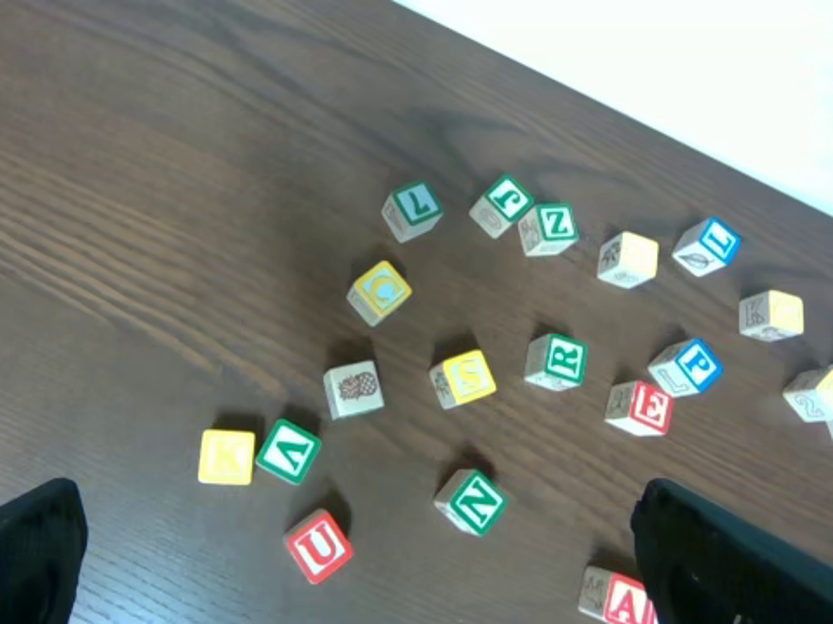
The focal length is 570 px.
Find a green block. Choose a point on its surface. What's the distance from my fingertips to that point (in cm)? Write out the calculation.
Where the fingertips would meet: pixel (349, 513), depth ≈ 9.5 cm
Green block: pixel (291, 449), depth ≈ 34.0 cm
Ahead = object depth − fingertip depth = 34.0 − 9.5 = 24.5 cm
Right of the fingertips ≈ -3.8 cm
Down from the fingertips ≈ 4.8 cm
Total distance = √(ahead² + right² + down²) = √(24.5² + (-3.8)² + 4.8²) = 25.3 cm
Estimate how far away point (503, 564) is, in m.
0.374
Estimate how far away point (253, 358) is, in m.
0.381
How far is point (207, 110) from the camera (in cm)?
42.6
